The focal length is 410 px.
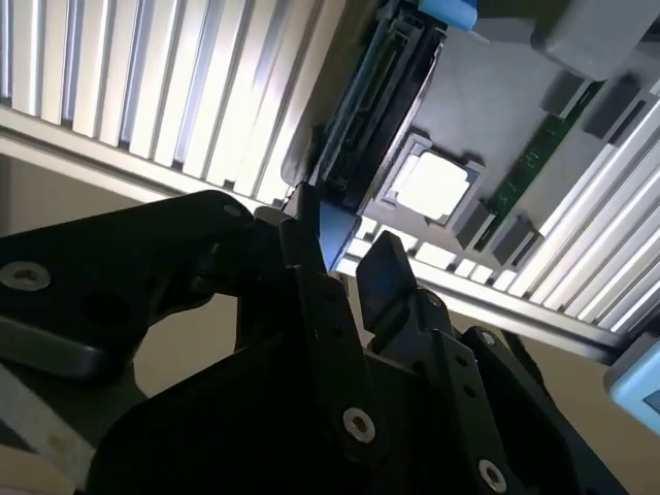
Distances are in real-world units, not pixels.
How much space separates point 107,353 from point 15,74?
0.306 metres

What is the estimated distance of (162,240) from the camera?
0.288 feet

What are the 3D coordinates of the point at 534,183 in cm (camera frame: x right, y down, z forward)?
(14.1, -4.3, 27.7)

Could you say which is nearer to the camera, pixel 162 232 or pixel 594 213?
pixel 162 232

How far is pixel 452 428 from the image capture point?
0.073 metres

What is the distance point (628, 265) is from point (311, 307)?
0.366m

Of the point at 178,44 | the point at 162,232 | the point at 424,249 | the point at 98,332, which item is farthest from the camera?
the point at 424,249

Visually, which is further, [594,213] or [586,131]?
[594,213]

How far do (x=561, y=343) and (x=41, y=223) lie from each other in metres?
0.486

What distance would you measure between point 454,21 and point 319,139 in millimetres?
165

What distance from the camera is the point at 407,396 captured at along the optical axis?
0.086 meters

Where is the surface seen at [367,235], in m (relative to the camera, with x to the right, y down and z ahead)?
(0.032, -0.008, 0.338)

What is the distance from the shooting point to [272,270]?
0.343ft

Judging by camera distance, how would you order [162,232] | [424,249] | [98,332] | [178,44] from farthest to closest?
[424,249] → [178,44] → [162,232] → [98,332]

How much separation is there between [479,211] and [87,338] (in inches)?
11.29

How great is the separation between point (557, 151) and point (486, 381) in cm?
21.4

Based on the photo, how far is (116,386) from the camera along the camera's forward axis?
2.60 inches

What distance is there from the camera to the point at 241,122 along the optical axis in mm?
288

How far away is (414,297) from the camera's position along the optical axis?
118mm

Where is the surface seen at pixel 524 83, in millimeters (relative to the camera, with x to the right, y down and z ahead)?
(128, -106, 264)

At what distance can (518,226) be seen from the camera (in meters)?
0.312

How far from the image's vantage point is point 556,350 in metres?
0.414
